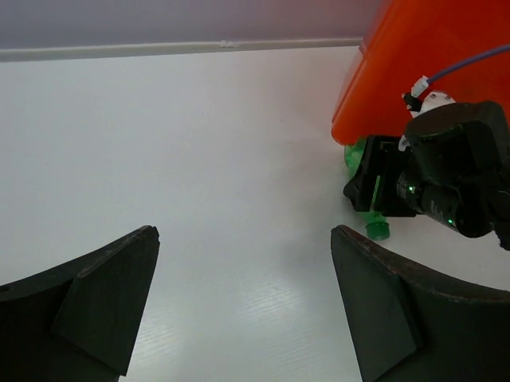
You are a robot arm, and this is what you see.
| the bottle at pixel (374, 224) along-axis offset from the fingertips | 16 cm |
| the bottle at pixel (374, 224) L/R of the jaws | right |
